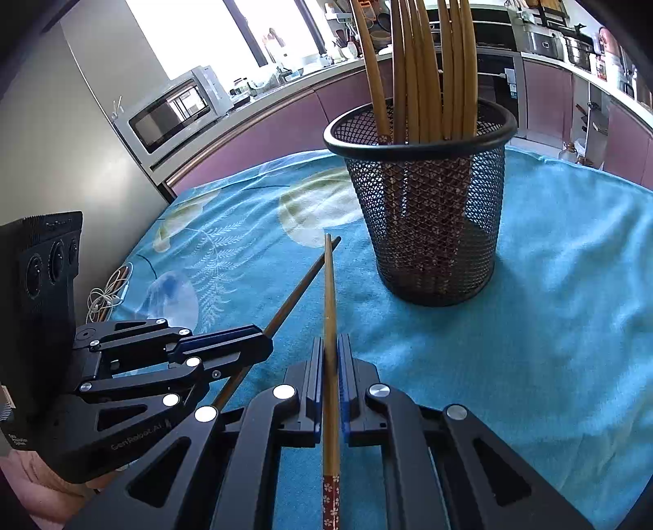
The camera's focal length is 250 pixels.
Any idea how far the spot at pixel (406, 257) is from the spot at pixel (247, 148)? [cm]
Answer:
80.7 centimetres
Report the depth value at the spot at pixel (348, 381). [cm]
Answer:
8.6 centimetres
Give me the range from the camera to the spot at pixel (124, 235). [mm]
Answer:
423 millimetres
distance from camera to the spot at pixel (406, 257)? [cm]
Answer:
12.2 centimetres
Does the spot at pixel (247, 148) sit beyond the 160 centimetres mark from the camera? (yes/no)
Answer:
No
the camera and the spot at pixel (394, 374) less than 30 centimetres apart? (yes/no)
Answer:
Yes
